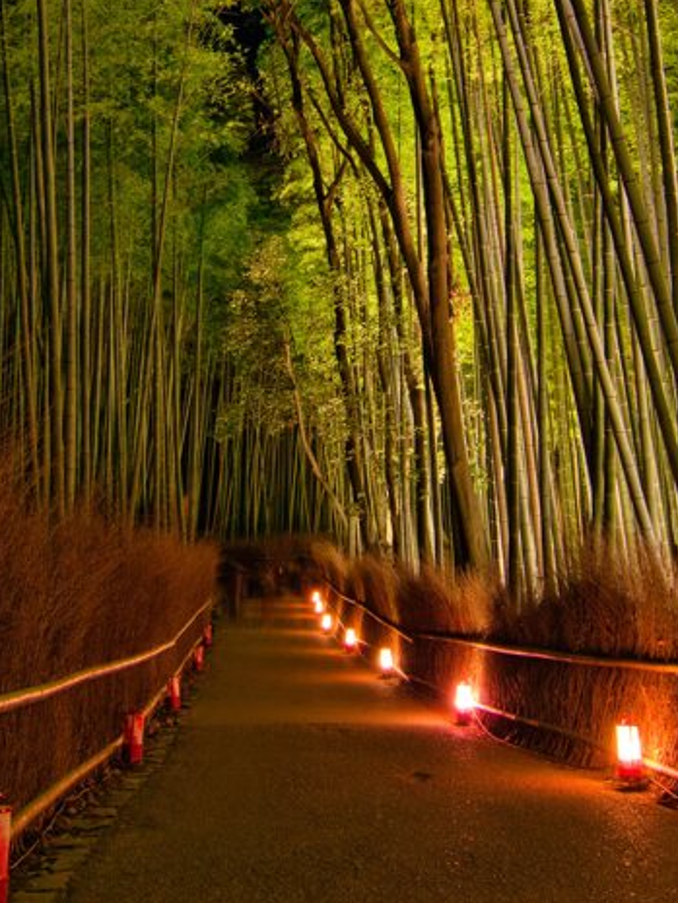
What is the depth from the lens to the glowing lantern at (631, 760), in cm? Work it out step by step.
Edges: (629, 722), (631, 790)
True size across the line of sight ≈ 28.1 cm
Apparent size = sqrt((631 - 629)^2 + (790 - 722)^2) = 68 px
Focal length ≈ 1190 px
Depth = focal length * true size / apparent size = 1190 * 28.1 / 68 = 491.8 cm
